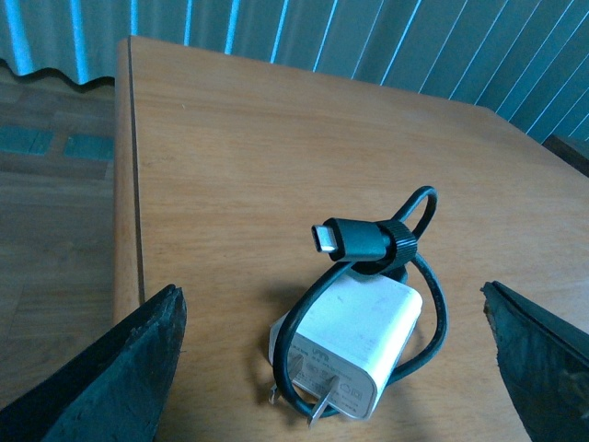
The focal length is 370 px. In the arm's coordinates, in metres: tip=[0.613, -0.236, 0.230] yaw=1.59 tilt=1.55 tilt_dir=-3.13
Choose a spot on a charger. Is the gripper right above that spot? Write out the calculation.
Charger: pixel (349, 345)
Where the gripper would land: (288, 387)
Gap right in the picture ≈ 0.015 m
Gap up in the picture ≈ 0.005 m
Picture right, in the arm's axes = (cos(yaw), sin(yaw)) = (cos(1.59), sin(1.59)) = (-0.019, 1.000)
Picture up, in the arm's axes = (-sin(yaw), cos(yaw)) = (-1.000, -0.019)
Move = gap right * picture right + gap up * picture up = 0.015 * (-0.019, 1.000) + 0.005 * (-1.000, -0.019) = (-0.005, 0.015) m
Goal = tip + move = (0.613, -0.236) + (-0.005, 0.015) = (0.608, -0.221) m
Distance to move = sqrt((-0.005)^2 + 0.015^2) = 0.016 m
Lined up (within 0.02 m)? 0.016 < 0.02, so yes
